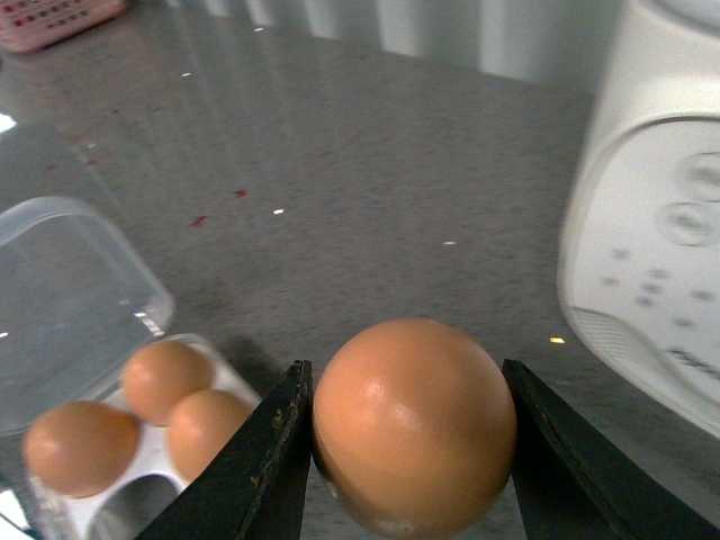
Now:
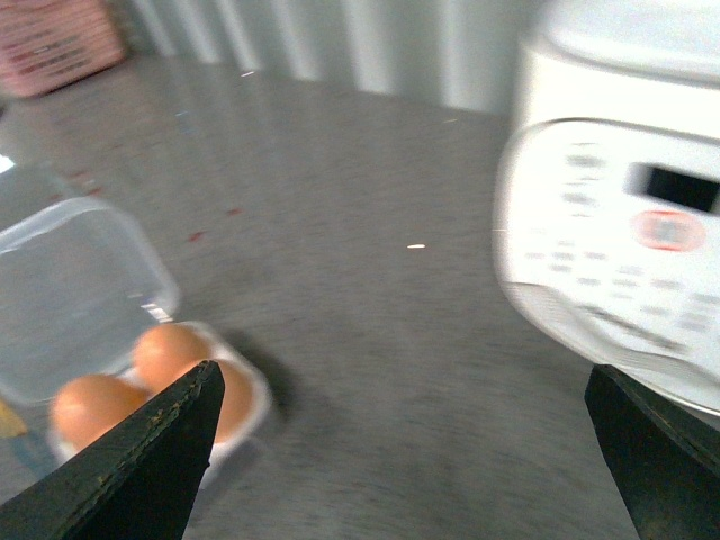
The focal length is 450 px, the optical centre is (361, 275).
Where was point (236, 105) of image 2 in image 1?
[246, 65]
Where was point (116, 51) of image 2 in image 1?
[117, 1]
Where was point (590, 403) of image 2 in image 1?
on the gripper
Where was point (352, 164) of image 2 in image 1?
[374, 140]
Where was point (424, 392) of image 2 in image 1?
hidden
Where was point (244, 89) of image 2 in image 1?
[255, 47]
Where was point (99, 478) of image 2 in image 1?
on the gripper
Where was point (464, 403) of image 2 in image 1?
hidden
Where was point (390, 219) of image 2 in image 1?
[418, 209]
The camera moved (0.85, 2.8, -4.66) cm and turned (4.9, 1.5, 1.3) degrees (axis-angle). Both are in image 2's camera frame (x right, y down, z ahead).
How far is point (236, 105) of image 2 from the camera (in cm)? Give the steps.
Same point in image 1: (246, 65)
Lens distortion: small
Corrected for the turn = (246, 65) rotated by (-4.9, -1.5, -1.3) degrees = (233, 112)
Shift in y = 112 - 105 = 7 px, too small to triangulate
Estimated depth ~ 71.4 cm
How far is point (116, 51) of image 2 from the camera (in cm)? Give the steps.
Same point in image 1: (117, 1)
Lens distortion: small
Corrected for the turn = (117, 1) rotated by (-4.9, -1.5, -1.3) degrees = (108, 53)
Shift in x = 108 - 116 = -8 px, too small to triangulate
Estimated depth ~ 99.0 cm
